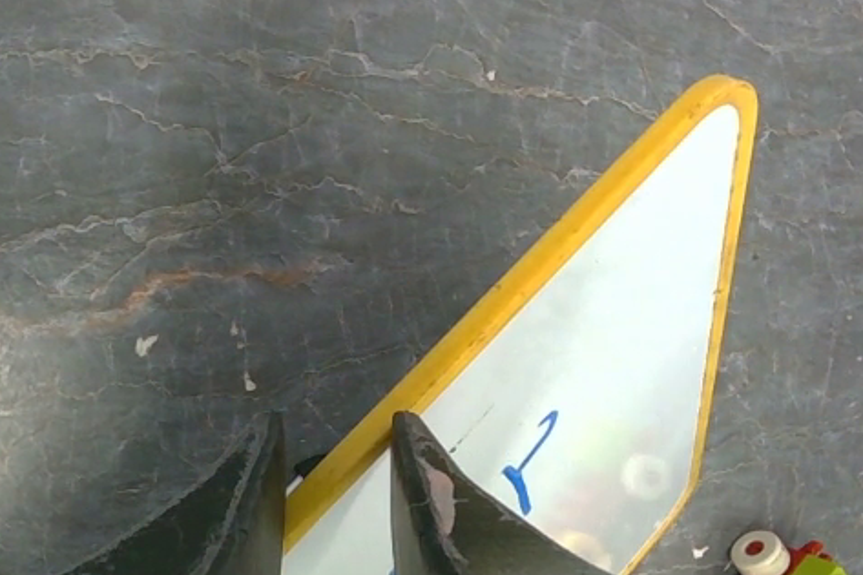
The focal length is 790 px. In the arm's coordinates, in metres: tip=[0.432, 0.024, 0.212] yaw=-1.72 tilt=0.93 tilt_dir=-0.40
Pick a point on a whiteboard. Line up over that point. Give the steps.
Whiteboard: pixel (557, 391)
Going straight down, the gripper lands at: (335, 430)
Offset right in the picture: about 0.066 m
Offset up in the picture: about 0.003 m
Picture right, in the arm's axes = (cos(yaw), sin(yaw)) = (cos(-1.72), sin(-1.72)) = (-0.149, -0.989)
Picture up, in the arm's axes = (-sin(yaw), cos(yaw)) = (0.989, -0.149)
Move = offset right * picture right + offset up * picture up = 0.066 * (-0.149, -0.989) + 0.003 * (0.989, -0.149) = (-0.007, -0.066) m
Target = tip + move = (0.432, 0.024) + (-0.007, -0.066) = (0.425, -0.042) m
Distance to move = sqrt((-0.007)^2 + (-0.066)^2) = 0.066 m
Already lined up (within 0.02 m)? 0.066 >= 0.02, so no
